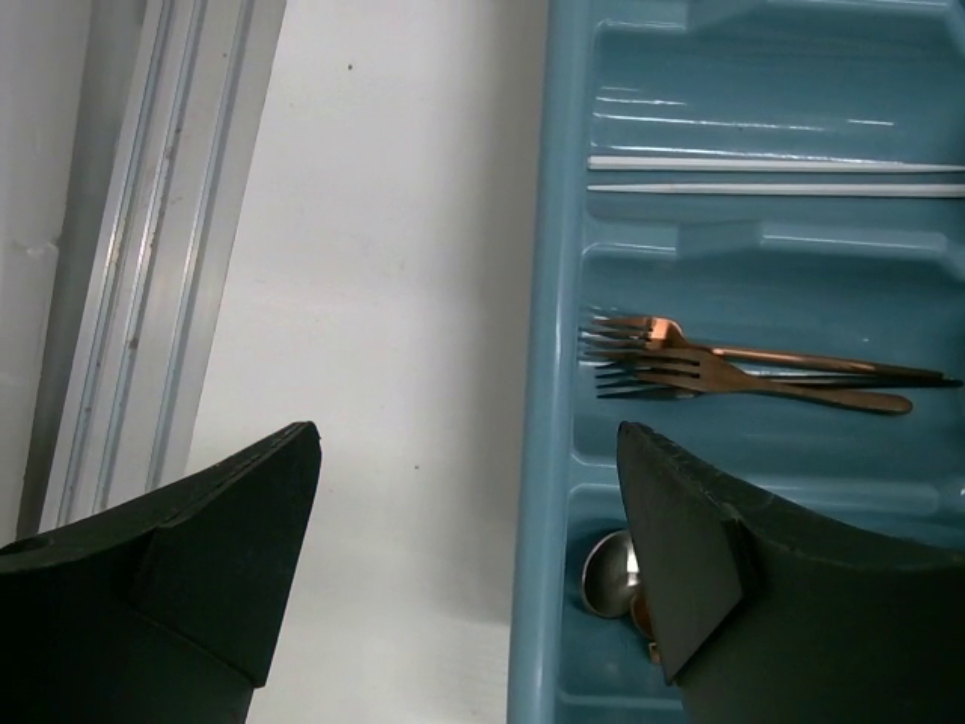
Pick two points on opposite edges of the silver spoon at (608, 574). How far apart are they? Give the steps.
Actual span ≈ 4.2 cm
Endpoints: (601, 540), (617, 615)
Span in pixels = √((617 − 601)² + (615 − 540)²) = 77 px
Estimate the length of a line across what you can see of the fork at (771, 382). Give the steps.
Actual span ≈ 16.1 cm
Endpoints: (641, 361), (912, 406)
Span in pixels = √((912 − 641)² + (406 − 361)²) = 275 px
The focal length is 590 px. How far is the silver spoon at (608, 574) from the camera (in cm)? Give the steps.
Depth = focal length × actual span ÷ span in pixels = 590 × 4.2 ÷ 77 = 32.2 cm
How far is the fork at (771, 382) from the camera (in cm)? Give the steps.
Depth = focal length × actual span ÷ span in pixels = 590 × 16.1 ÷ 275 = 34.5 cm
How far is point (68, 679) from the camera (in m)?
0.064
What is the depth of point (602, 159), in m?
0.347
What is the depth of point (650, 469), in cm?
11.6
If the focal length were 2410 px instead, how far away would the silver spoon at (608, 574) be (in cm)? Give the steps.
Depth = focal length × actual span ÷ span in pixels = 2410 × 4.2 ÷ 77 = 131.5 cm
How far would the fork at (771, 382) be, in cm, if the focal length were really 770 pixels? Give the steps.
Depth = focal length × actual span ÷ span in pixels = 770 × 16.1 ÷ 275 = 45.1 cm
